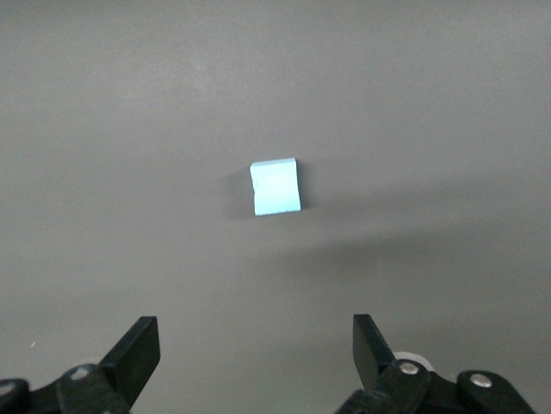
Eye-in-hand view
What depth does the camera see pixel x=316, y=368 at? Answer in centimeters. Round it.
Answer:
54 centimeters
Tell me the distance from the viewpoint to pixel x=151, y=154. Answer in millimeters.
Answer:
467 millimeters
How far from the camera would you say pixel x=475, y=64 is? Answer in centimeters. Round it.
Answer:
44 centimeters
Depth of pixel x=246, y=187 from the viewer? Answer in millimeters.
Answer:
477 millimeters
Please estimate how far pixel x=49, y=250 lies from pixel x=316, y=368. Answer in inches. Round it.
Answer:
18 inches
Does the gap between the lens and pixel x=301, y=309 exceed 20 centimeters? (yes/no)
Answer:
yes
